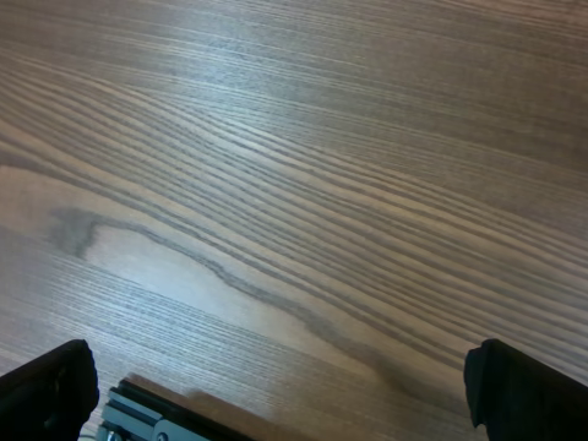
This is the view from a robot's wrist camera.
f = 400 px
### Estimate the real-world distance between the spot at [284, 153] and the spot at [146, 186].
Approximately 11.6 cm

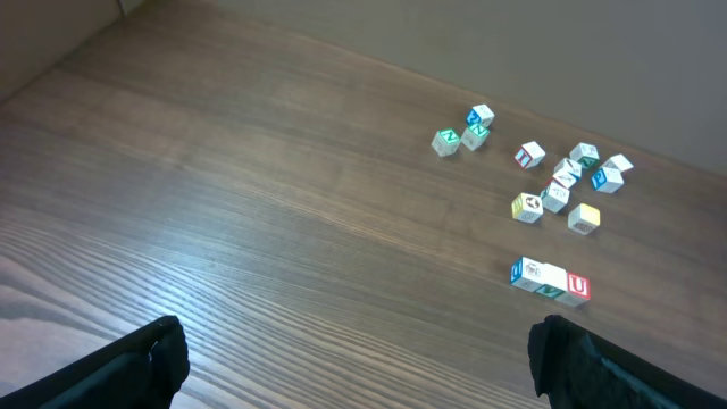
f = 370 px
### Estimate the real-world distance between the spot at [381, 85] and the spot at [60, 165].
Approximately 48.7 cm

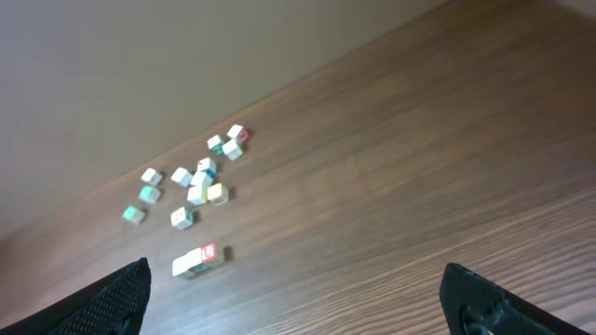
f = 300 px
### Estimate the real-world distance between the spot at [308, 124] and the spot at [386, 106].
Approximately 16.7 cm

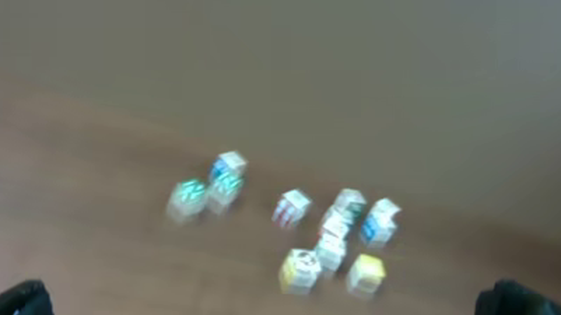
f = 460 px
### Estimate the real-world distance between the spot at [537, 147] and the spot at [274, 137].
Approximately 45.1 cm

